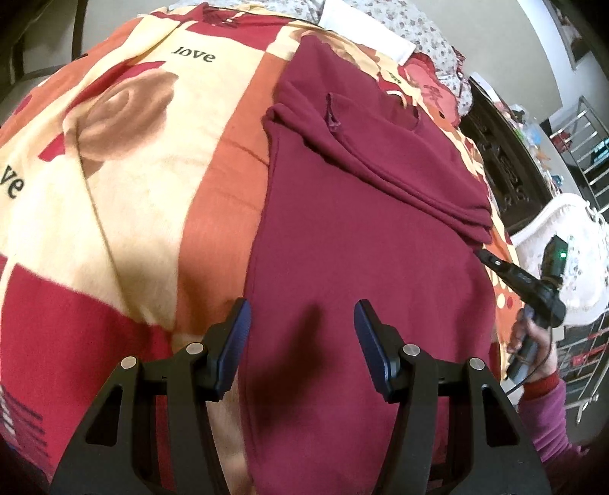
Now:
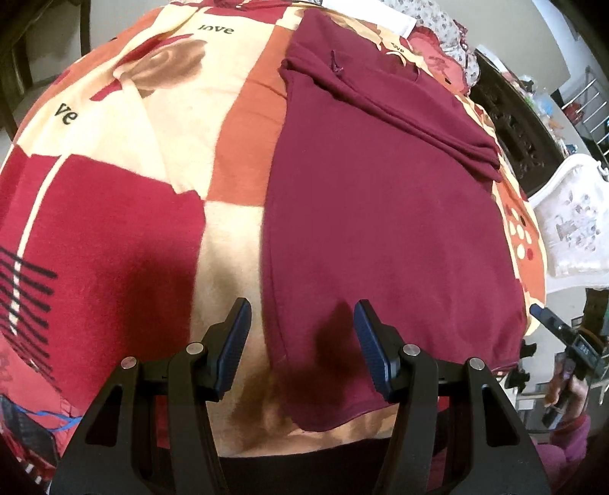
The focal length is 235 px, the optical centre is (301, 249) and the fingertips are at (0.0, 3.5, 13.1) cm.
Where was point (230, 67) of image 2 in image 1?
[203, 118]
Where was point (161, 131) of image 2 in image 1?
[111, 232]
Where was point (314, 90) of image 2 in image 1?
[304, 155]
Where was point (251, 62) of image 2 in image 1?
[229, 108]
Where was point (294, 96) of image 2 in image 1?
[278, 166]
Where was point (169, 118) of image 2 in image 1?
[119, 210]
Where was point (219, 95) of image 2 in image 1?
[183, 168]
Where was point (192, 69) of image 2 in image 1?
[154, 124]
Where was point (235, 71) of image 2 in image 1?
[208, 124]
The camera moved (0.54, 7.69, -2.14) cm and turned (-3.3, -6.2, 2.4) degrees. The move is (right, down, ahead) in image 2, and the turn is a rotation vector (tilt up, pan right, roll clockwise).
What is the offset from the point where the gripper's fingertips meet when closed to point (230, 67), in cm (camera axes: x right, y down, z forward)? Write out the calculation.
In image 1: (203, 118)
Lens distortion: too large to triangulate
Depth by eye: about 18.3 cm
Right of the camera: about -7.4 cm
Down from the camera: about -19.0 cm
From the fingertips = (right, down, depth) - fingertips = (-7.4, -19.0, 18.3) - (0.0, 3.5, 13.1) = (-7.4, -22.5, 5.2) cm
Between the fingers? no
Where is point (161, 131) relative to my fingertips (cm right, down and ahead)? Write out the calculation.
In image 1: (111, 232)
Lens distortion: too large to triangulate
Depth by eye: about 13.6 cm
Right of the camera: about -10.5 cm
Down from the camera: about -8.7 cm
From the fingertips = (right, down, depth) - fingertips = (-10.5, -8.7, 13.6) - (0.0, 3.5, 13.1) = (-10.5, -12.2, 0.5) cm
Between the fingers? no
